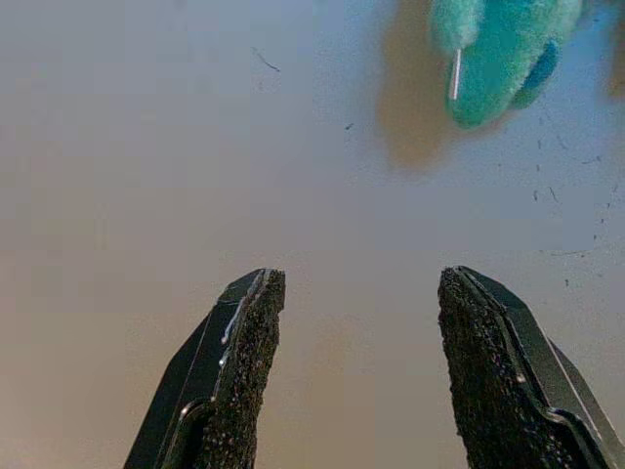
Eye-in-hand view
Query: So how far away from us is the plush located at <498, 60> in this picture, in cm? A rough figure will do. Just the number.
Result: 14
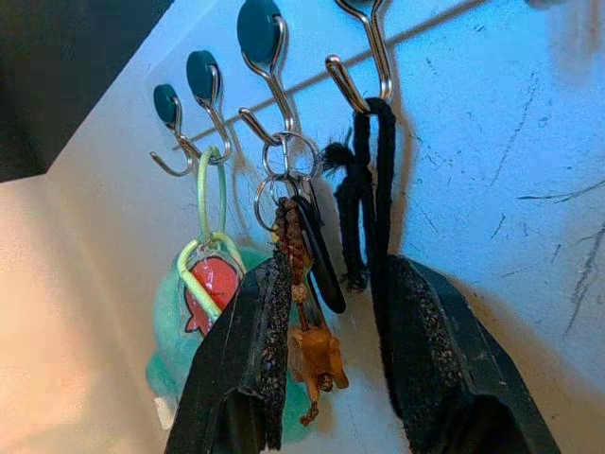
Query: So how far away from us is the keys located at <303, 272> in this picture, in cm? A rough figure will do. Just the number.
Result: 11
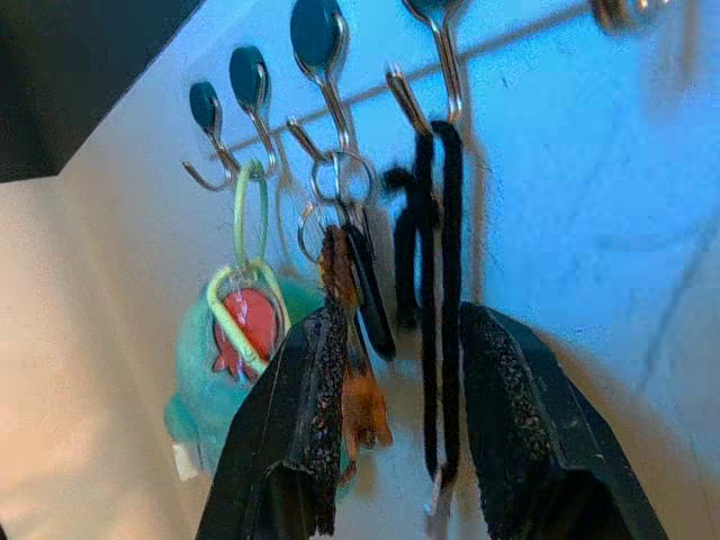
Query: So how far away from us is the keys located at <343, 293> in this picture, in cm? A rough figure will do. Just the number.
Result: 12
